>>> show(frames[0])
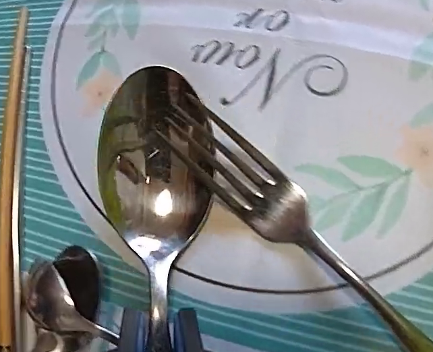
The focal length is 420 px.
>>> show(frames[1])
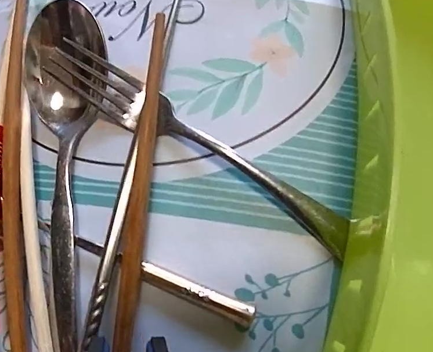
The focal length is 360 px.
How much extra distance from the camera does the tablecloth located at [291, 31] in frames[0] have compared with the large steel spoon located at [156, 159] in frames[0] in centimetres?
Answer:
2.4 cm
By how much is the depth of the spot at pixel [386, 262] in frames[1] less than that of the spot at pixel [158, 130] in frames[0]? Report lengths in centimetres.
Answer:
4.6 cm
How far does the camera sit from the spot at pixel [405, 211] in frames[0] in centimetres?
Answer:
12.8 cm
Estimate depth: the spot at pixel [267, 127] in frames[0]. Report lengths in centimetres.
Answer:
14.4 cm
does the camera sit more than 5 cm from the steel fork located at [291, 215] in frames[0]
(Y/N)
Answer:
Y
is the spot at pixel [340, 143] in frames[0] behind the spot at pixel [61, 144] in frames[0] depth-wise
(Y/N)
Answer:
N
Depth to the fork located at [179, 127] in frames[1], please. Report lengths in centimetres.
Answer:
14.1 cm
